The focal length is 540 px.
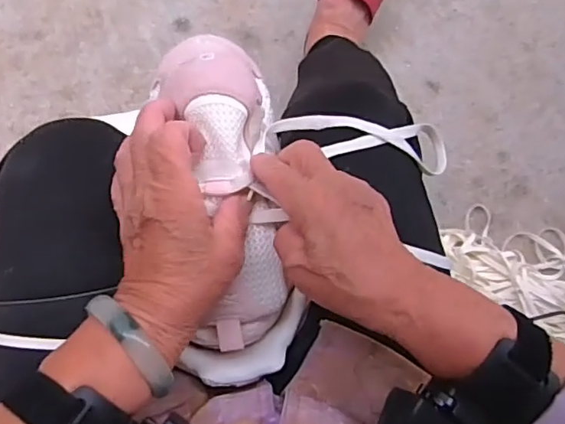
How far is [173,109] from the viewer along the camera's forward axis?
0.353m

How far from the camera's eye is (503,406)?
27.1 centimetres

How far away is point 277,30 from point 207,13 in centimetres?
10.4

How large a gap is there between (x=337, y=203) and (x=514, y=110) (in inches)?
25.05

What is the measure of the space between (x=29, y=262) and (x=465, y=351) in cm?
29.4

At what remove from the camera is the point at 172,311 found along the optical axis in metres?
0.294

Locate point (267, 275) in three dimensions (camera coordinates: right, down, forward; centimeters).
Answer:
(-0.9, 4.1, 35.6)

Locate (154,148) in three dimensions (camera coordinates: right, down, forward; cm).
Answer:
(-7.2, -3.6, 30.9)

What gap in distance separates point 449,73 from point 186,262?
2.098 feet

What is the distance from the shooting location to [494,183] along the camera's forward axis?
808mm

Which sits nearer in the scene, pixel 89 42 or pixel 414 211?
pixel 414 211

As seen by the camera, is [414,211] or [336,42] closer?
[414,211]

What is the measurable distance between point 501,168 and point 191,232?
64.6 centimetres

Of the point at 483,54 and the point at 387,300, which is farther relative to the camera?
the point at 483,54

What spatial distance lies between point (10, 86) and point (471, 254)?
2.276 ft

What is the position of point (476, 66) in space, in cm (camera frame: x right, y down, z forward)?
(29.7, -22.3, 82.4)

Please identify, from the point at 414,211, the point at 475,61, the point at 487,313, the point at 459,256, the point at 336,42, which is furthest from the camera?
the point at 475,61

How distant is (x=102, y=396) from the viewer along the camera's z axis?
0.892ft

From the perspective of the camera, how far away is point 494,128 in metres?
0.808

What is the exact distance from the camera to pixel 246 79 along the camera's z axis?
357mm

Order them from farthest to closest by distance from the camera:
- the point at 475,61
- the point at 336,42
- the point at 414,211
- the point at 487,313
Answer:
1. the point at 475,61
2. the point at 336,42
3. the point at 414,211
4. the point at 487,313

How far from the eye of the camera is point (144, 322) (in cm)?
29.1

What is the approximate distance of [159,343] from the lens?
291mm
